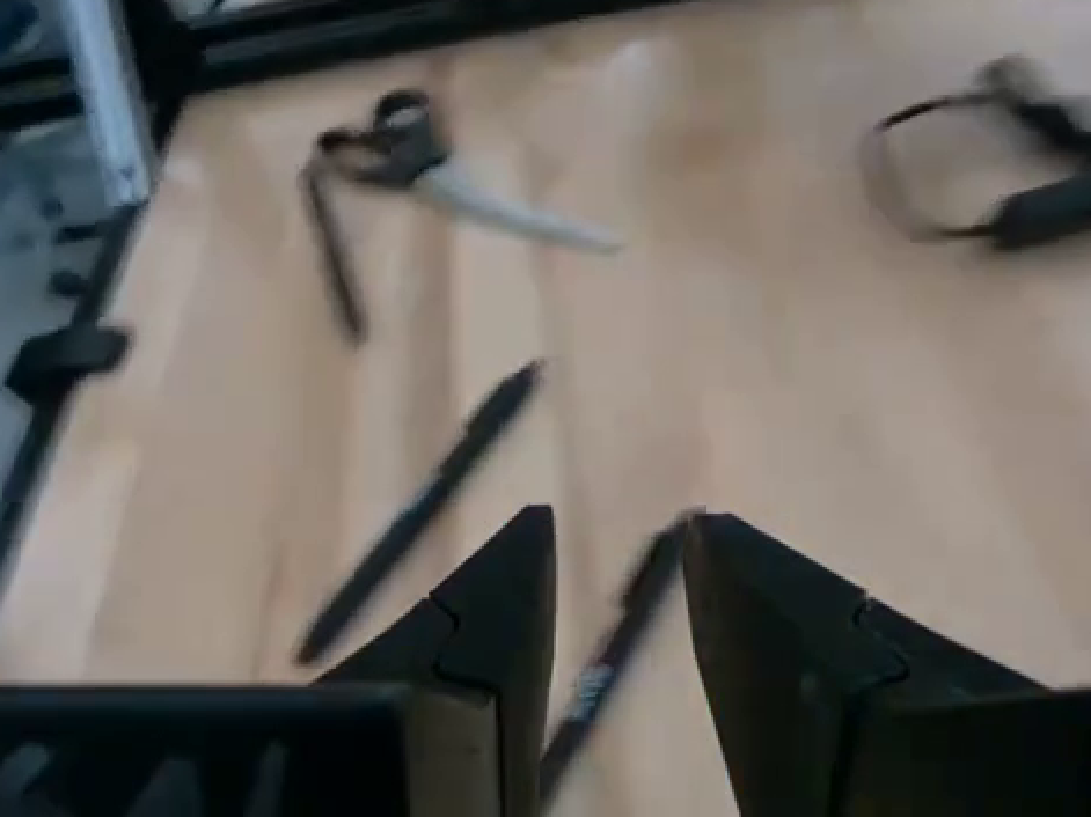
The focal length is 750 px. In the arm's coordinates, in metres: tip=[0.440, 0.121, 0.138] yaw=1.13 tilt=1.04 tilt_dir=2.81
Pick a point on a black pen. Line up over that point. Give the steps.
Black pen: at (501, 408)
Where the gripper would land: (669, 761)
Error right in the image ≈ -0.052 m
Error up in the image ≈ 0.131 m
Image right, in the arm's axes = (cos(yaw), sin(yaw)) = (cos(1.13), sin(1.13)) = (0.427, 0.904)
Image up, in the arm's axes = (-sin(yaw), cos(yaw)) = (-0.904, 0.427)
Move = error right · image right + error up · image up = -0.052 · (0.427, 0.904) + 0.131 · (-0.904, 0.427) = (-0.141, 0.009) m
Goal = tip + move = (0.440, 0.121) + (-0.141, 0.009) = (0.299, 0.130) m
Length of the move = √((-0.141)² + 0.009²) = 0.141 m
Lined up to begin with (within 0.02 m)? 0.141 ≥ 0.02, so no
